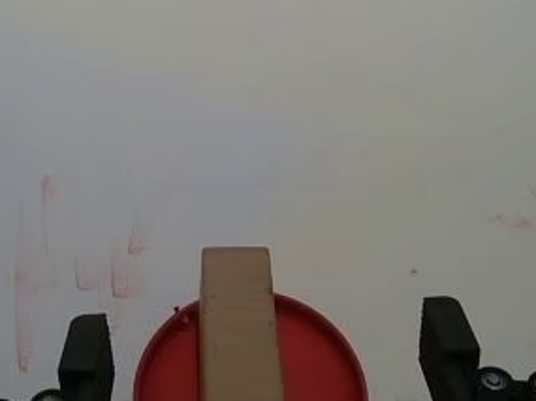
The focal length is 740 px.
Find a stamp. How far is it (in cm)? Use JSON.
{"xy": [239, 349], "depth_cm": 17.8}
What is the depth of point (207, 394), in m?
0.17
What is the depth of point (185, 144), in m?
0.28
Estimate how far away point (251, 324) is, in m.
0.18
